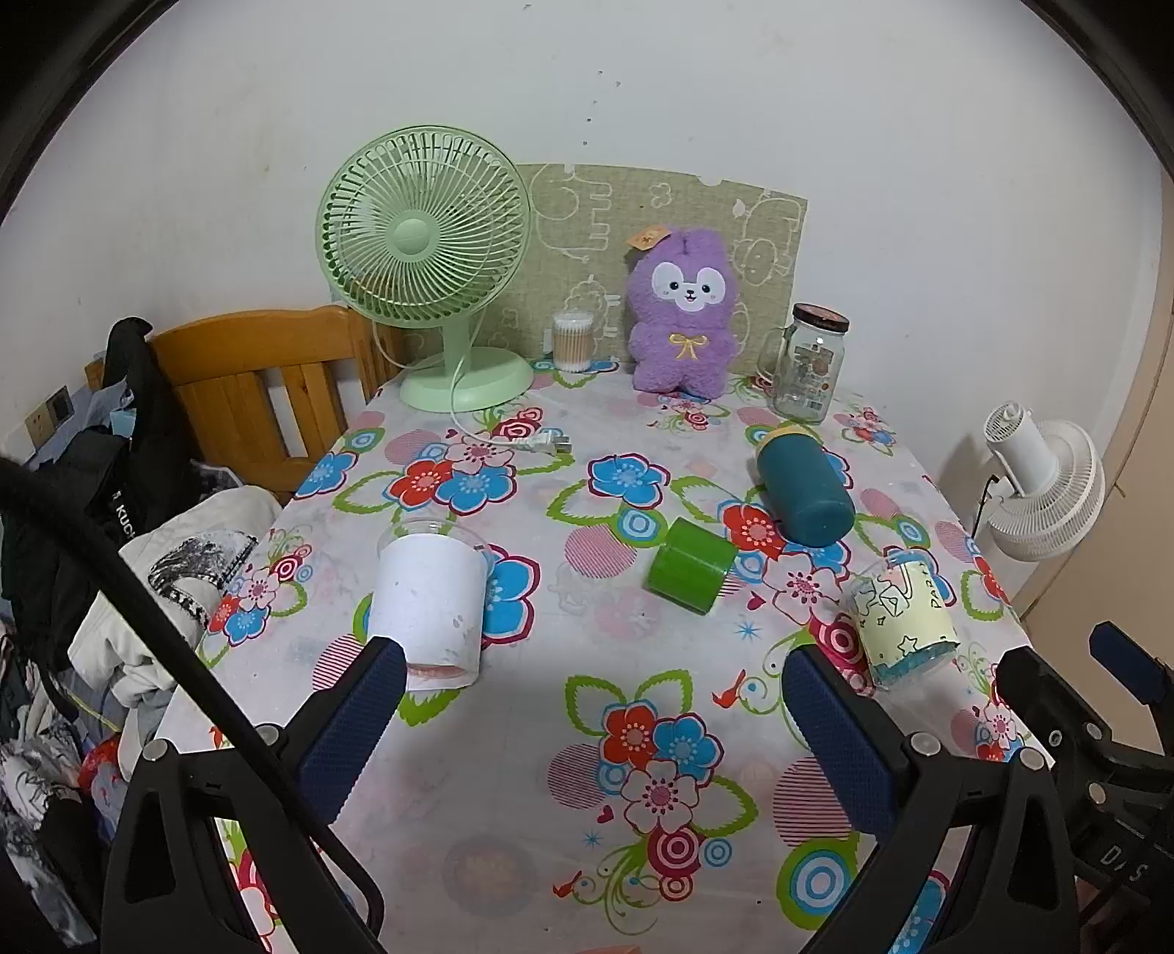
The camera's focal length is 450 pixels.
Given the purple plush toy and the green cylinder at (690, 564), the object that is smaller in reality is the green cylinder.
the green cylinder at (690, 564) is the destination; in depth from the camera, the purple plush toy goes closer
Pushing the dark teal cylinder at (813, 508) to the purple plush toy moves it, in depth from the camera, farther
